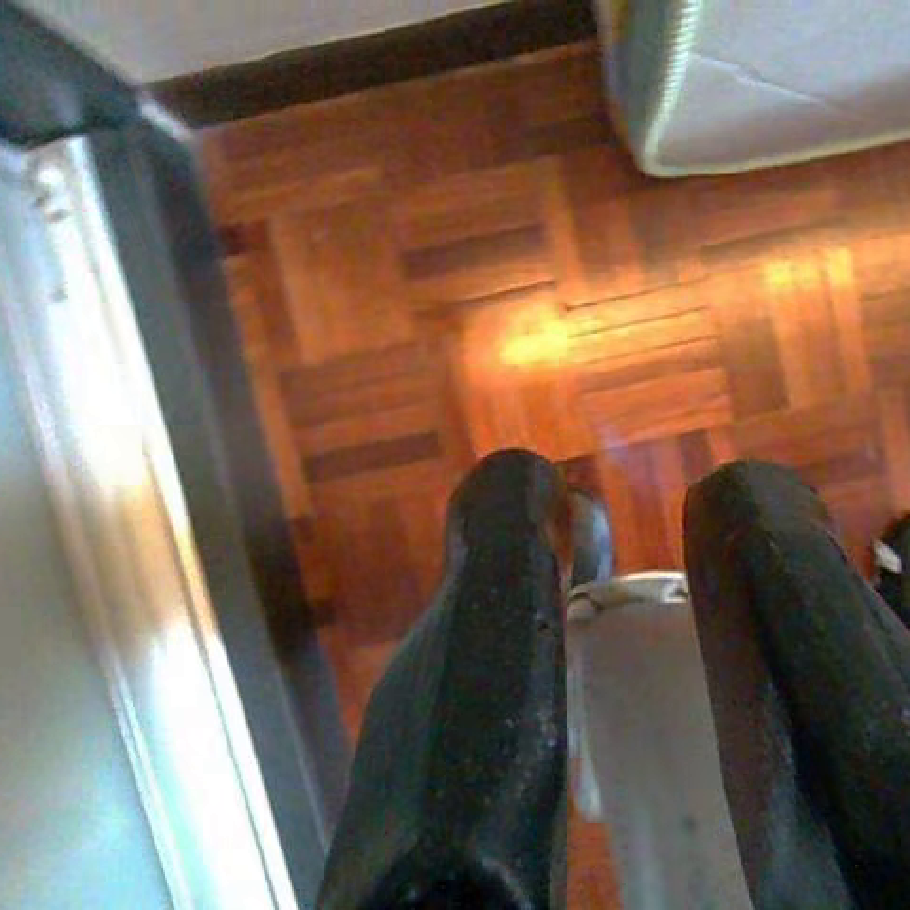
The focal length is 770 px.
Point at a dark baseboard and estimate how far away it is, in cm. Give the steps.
Location: (359, 57)
Opposite edges: (369, 36), (381, 86)
Span in the image = sqrt((381 - 369)**2 + (86 - 36)**2) = 51 px
Physical span ~ 4.2 cm
Distance = focal length * physical span / span in the image = 770 * 4.2 / 51 = 63.4 cm
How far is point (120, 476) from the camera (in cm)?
57.2
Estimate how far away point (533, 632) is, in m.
0.066
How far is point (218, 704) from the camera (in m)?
0.595
